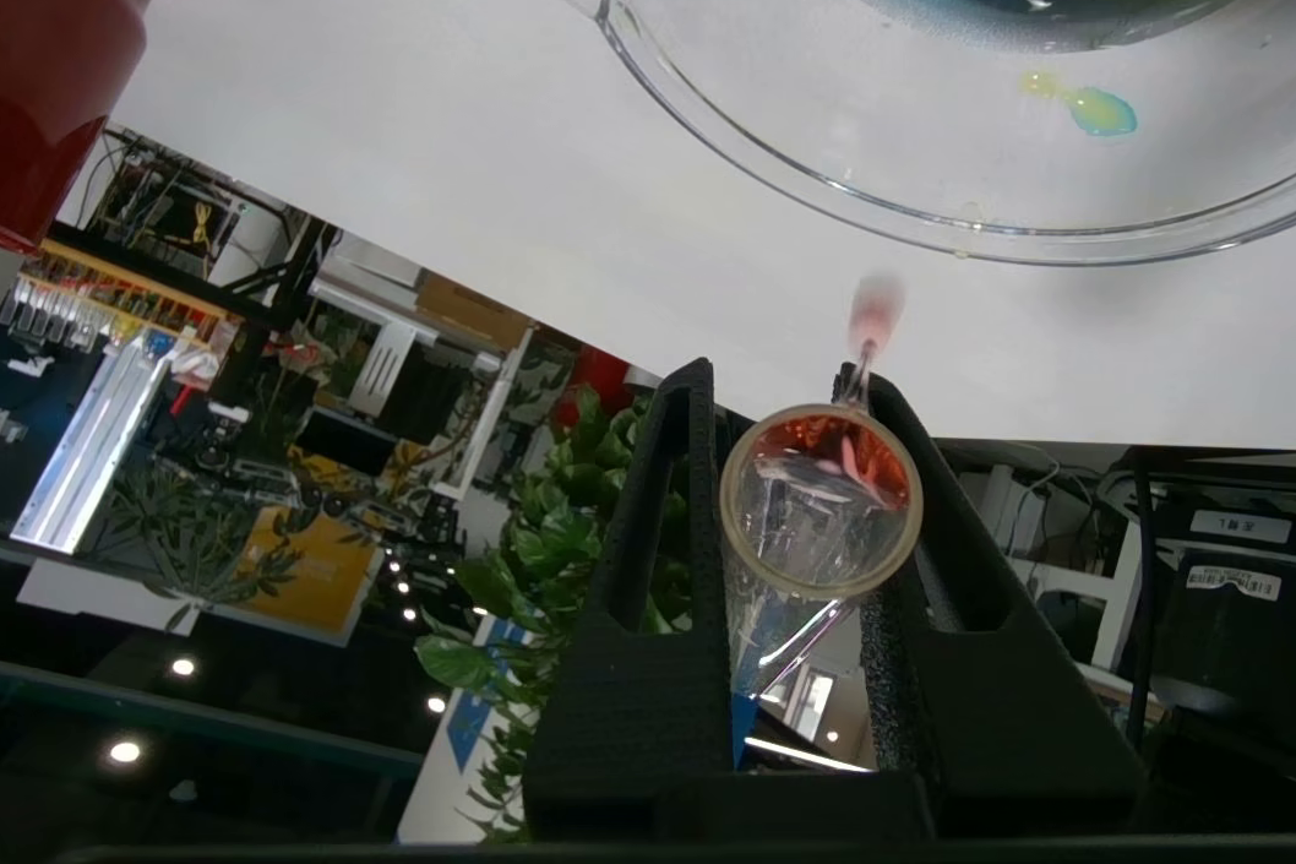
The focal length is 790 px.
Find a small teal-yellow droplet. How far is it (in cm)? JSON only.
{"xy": [1100, 112], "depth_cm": 13.8}
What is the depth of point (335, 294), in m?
2.544
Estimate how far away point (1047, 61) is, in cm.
13.6
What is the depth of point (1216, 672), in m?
0.327
